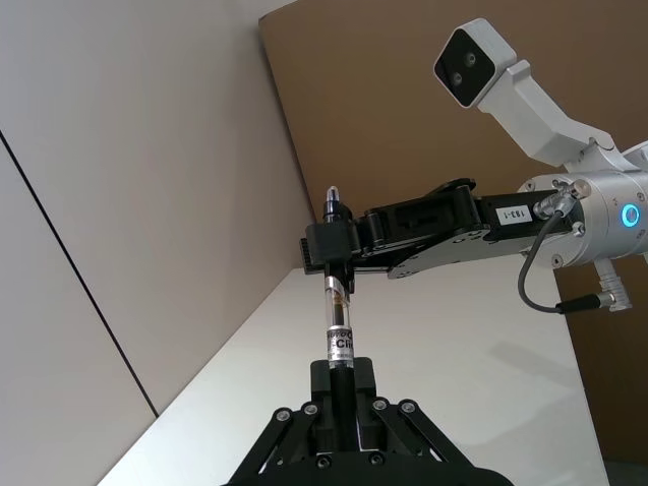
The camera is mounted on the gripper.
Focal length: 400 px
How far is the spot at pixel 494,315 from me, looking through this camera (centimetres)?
56.4
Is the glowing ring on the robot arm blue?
Yes, it glows blue.
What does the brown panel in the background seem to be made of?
It looks like it is made of cardboard.
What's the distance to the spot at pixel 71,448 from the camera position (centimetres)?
43.7
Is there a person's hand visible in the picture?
No, no person's hand can be seen.
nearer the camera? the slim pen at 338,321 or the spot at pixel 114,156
slim pen at 338,321
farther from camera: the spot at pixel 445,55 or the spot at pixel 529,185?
spot at pixel 445,55
